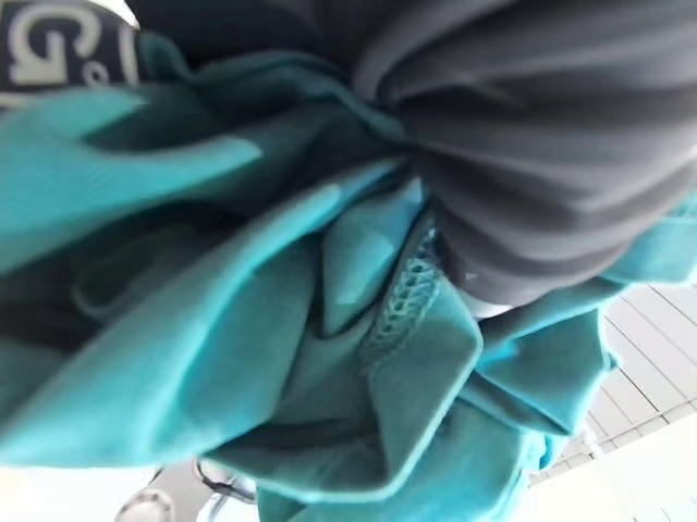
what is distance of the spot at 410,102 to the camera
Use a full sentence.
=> The depth of the spot at 410,102 is 0.075 meters.
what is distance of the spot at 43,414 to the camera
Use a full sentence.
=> The depth of the spot at 43,414 is 0.083 meters.
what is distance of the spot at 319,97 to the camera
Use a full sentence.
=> The depth of the spot at 319,97 is 0.092 meters.
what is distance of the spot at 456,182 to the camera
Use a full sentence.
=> The depth of the spot at 456,182 is 0.080 meters.
